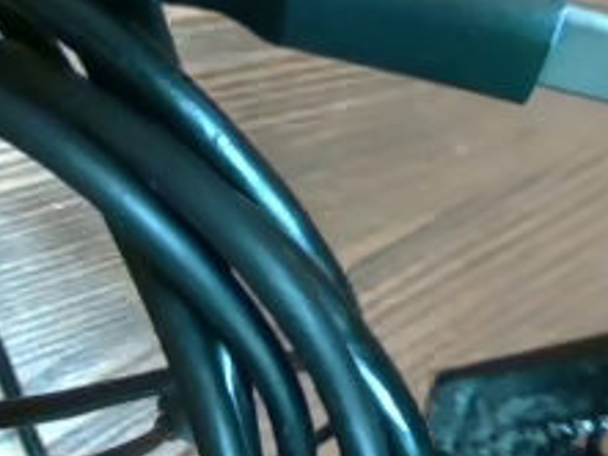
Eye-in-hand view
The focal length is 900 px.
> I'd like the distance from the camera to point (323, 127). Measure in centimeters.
30.0 cm
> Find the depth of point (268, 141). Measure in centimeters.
28.8 cm
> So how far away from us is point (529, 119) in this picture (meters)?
0.358 m
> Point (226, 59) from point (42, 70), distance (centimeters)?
20.1 cm
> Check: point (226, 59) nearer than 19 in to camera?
yes
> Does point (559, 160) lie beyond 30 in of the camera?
no
